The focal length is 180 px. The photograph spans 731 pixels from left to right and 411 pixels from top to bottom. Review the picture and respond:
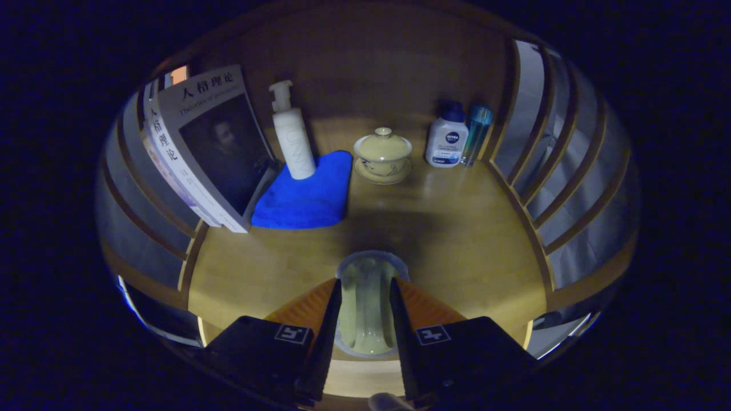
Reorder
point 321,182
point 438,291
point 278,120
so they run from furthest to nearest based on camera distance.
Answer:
point 321,182 → point 278,120 → point 438,291

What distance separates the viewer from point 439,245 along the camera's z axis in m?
0.202

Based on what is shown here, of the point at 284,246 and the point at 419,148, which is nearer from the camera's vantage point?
the point at 284,246

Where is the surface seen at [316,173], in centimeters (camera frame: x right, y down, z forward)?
(-8.6, -6.1, 27.6)

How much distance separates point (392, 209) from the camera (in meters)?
0.242

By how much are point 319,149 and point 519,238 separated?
35.5 centimetres

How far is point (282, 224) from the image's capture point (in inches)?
8.70

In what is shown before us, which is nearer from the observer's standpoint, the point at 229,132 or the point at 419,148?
the point at 229,132

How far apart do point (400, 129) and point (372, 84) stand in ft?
0.320

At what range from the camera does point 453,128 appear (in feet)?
0.733

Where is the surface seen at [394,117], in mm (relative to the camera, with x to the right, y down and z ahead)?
(36, -155, 245)

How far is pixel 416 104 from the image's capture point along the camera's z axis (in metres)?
0.222

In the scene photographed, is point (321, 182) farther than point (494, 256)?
Yes

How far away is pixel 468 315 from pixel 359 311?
11.7 centimetres

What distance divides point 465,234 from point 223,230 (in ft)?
1.181

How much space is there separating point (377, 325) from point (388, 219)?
0.485ft

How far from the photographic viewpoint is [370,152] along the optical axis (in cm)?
22.6

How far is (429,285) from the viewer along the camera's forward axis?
169 mm

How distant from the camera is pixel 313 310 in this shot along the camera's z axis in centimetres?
9.1

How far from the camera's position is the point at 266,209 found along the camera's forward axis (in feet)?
0.736

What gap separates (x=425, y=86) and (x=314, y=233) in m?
0.276

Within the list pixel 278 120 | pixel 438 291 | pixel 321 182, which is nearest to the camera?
pixel 438 291

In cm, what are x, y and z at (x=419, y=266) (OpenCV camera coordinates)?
(5.3, 7.4, 18.6)
